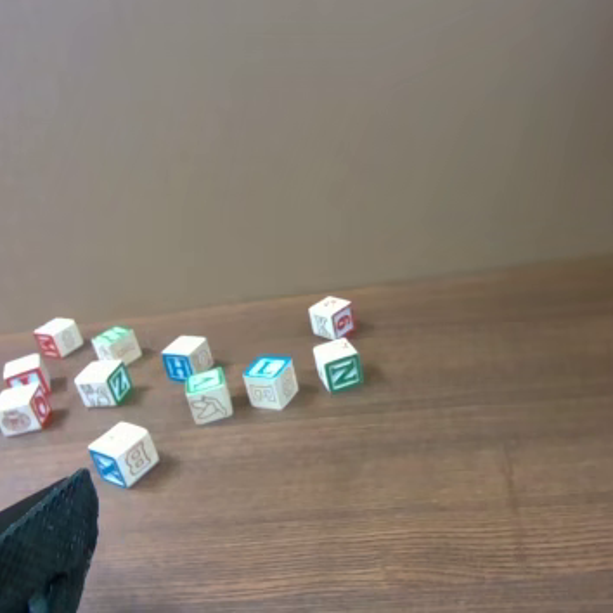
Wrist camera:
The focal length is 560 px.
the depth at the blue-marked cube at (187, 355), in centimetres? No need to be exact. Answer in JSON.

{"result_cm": 49}

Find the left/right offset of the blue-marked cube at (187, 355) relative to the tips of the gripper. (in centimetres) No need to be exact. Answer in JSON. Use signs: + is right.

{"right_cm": -16}

